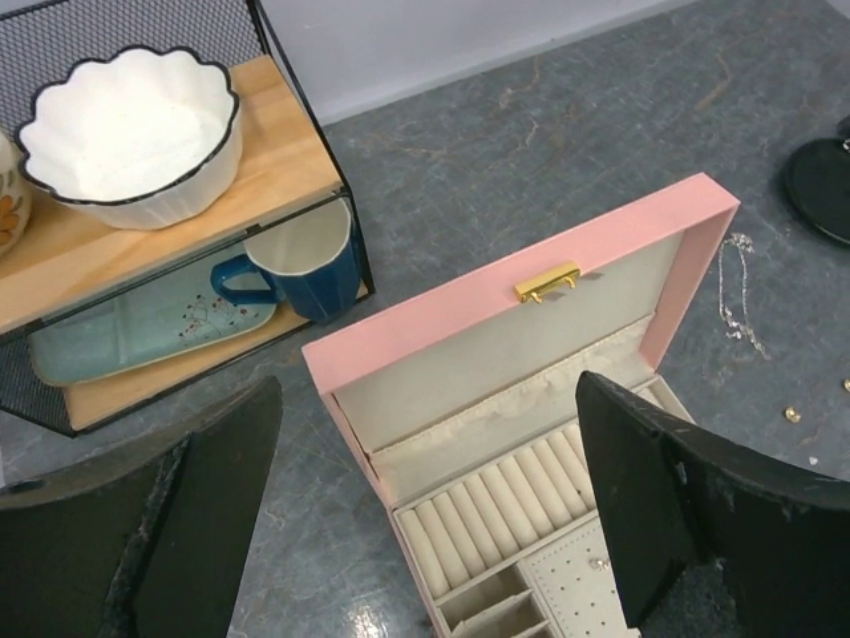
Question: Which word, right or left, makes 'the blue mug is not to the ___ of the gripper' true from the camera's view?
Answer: Right.

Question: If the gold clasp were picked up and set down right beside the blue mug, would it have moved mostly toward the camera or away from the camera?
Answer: Away from the camera.

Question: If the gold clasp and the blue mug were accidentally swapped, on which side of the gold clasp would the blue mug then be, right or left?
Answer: Right.

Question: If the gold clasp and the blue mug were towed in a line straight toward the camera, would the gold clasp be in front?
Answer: Yes.

